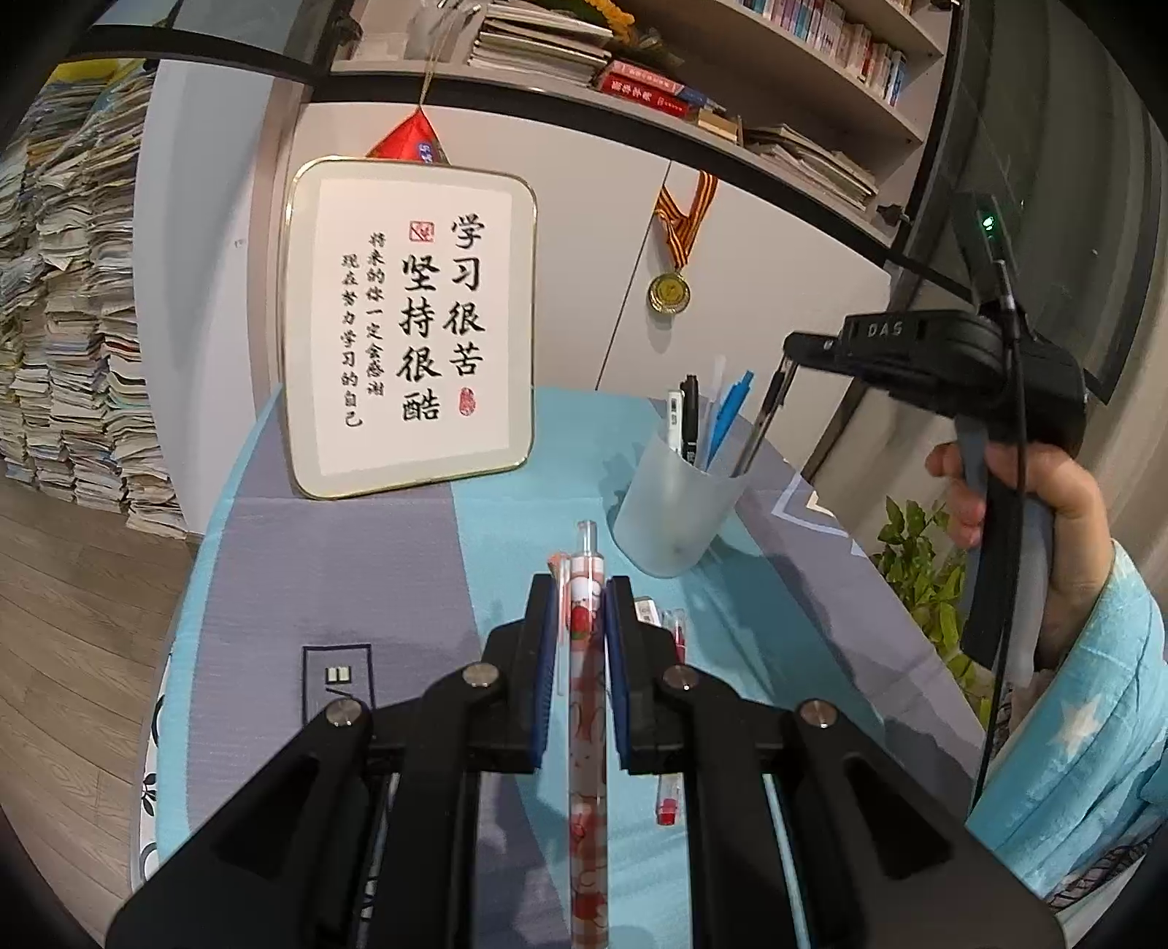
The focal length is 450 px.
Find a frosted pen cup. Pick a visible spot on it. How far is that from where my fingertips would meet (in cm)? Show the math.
Where the fingertips would meet: pixel (584, 593), depth ≈ 13.1 cm
Frosted pen cup: pixel (675, 509), depth ≈ 28.1 cm
Ahead = object depth - fingertip depth = 28.1 - 13.1 = 15.0 cm
Right of the fingertips ≈ 5.8 cm
Down from the fingertips ≈ -1.4 cm
Distance = √(ahead² + right² + down²) = √(15.0² + 5.8² + (-1.4)²) = 16.1 cm
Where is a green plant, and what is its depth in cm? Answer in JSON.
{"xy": [931, 585], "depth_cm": 55.8}
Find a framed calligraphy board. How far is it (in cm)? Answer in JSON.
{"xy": [407, 261], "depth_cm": 26.9}
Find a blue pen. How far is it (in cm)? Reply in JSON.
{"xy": [736, 396], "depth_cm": 30.2}
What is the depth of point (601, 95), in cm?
44.0
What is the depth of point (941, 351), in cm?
13.8
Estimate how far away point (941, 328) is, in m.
0.13
